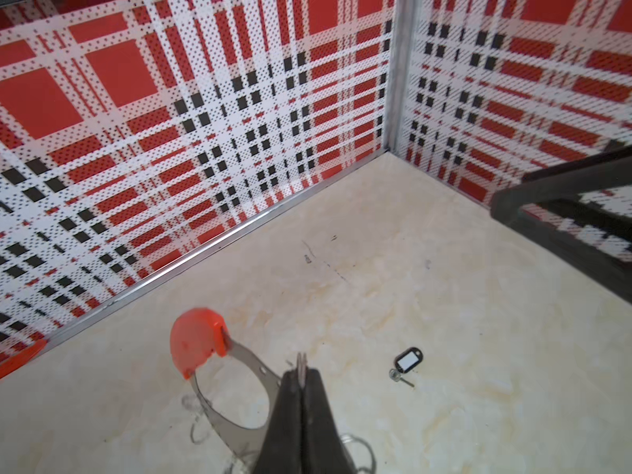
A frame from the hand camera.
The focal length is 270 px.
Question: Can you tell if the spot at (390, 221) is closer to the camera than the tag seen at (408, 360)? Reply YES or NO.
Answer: NO

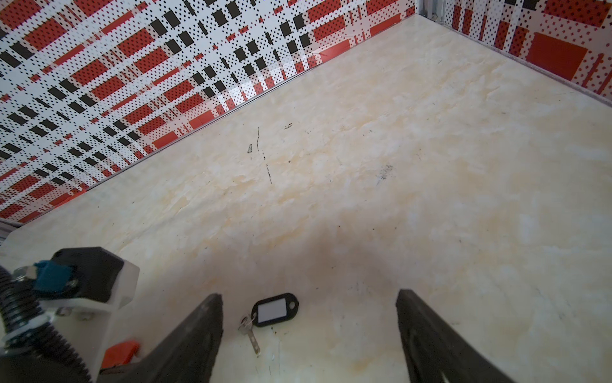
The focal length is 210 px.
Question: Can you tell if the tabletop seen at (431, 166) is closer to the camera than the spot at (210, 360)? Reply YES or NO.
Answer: NO

